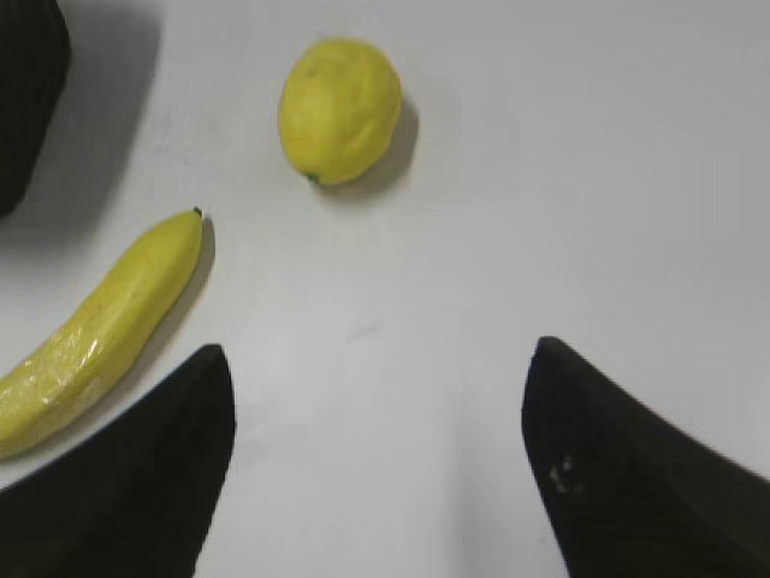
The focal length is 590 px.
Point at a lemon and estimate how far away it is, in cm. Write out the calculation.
Location: (341, 99)
Edges: (315, 181), (361, 42)
Apparent size = sqrt((361 - 315)^2 + (181 - 42)^2) = 146 px
Real size: about 6.7 cm
Depth = focal length * real size / apparent size = 590 * 6.7 / 146 = 27.1 cm
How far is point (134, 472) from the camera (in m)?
0.08
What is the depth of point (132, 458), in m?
0.08
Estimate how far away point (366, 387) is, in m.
0.27
